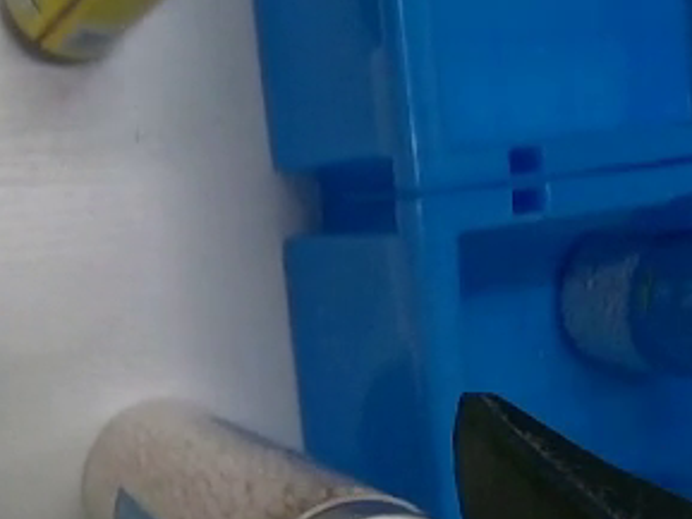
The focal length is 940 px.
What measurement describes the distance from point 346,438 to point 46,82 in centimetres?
15.8

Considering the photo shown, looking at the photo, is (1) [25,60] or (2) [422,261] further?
(1) [25,60]

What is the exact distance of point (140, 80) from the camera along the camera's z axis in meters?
0.33

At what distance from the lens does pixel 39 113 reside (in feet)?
1.01

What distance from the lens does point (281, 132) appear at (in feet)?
1.10

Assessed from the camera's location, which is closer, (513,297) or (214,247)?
(214,247)

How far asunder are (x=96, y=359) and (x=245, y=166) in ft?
0.29

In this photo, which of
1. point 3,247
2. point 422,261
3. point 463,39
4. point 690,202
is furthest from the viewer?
point 690,202

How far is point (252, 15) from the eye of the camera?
1.134 ft

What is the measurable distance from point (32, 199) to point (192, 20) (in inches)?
3.40

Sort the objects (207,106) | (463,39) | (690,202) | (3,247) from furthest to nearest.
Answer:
(690,202)
(463,39)
(207,106)
(3,247)

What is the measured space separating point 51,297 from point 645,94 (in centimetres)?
27.3

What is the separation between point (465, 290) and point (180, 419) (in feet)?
0.47

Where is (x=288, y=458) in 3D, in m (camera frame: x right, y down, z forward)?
(-0.016, 0.053, 0.250)

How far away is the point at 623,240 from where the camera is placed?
0.40m

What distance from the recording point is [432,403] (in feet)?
0.84

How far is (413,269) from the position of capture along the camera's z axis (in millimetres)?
254

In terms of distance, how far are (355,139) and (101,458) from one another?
0.14m

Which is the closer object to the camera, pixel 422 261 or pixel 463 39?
pixel 422 261

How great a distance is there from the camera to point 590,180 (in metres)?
0.28

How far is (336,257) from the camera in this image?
0.31 metres

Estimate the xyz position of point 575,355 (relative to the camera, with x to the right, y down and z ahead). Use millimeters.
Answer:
(98, 42, 419)

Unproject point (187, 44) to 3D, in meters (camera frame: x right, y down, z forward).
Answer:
(-0.057, -0.076, 0.334)
